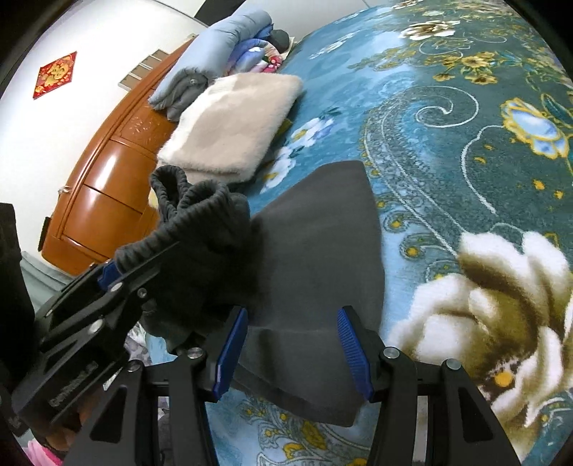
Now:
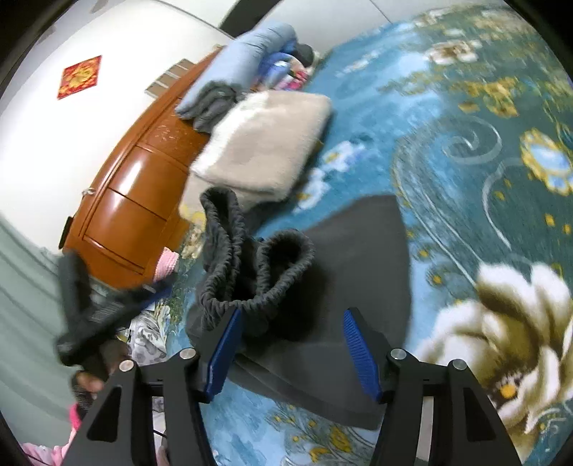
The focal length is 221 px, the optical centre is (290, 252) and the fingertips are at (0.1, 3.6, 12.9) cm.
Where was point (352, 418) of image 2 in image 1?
[335, 417]
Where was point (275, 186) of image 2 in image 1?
[240, 166]
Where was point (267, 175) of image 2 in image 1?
[232, 156]
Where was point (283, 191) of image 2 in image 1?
[248, 171]
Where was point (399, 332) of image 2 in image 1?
[373, 315]
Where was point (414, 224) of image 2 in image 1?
[385, 194]
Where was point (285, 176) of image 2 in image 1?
[250, 156]
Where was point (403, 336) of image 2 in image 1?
[379, 319]
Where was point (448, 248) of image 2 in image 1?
[424, 217]
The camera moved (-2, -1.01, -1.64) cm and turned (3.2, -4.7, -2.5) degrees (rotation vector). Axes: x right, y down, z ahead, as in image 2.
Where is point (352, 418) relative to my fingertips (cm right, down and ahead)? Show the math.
In image 1: (335, 417)
Lens distortion: too large to triangulate
Estimated depth ≈ 11.5 cm
Right of the camera ≈ 4.3 cm
Down from the camera ≈ 11.3 cm
From the fingertips = (right, down, depth) - fingertips = (4.3, 11.3, 11.5) - (0.1, 3.6, 12.9) = (4.2, 7.7, -1.4) cm
Between the fingers? no
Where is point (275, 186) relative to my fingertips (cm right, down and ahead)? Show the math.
In image 1: (240, 166)
Lens distortion: too large to triangulate
Estimated depth ≈ 33.2 cm
Right of the camera ≈ -2.4 cm
Down from the camera ≈ -10.4 cm
From the fingertips = (right, down, depth) - fingertips = (-2.4, -10.4, 33.2) - (0.1, 3.6, 12.9) = (-2.5, -14.0, 20.3) cm
Between the fingers? no
